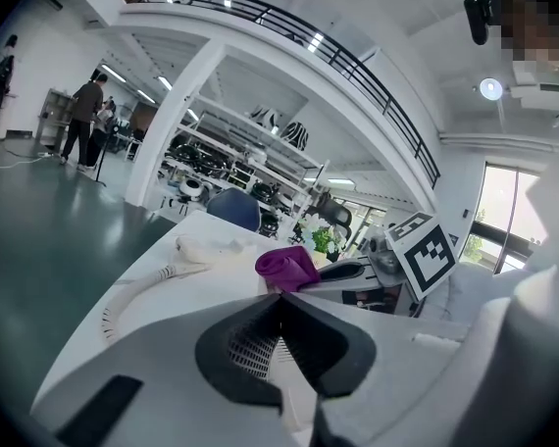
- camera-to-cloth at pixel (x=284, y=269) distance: 19 centimetres
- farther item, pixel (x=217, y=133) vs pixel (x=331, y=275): pixel (x=217, y=133)
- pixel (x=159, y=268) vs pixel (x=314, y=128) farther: pixel (x=314, y=128)
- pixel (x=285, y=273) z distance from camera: 19 centimetres
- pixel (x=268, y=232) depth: 203 centimetres
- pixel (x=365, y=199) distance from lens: 436 centimetres
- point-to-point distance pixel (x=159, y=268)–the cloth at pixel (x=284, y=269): 20 centimetres
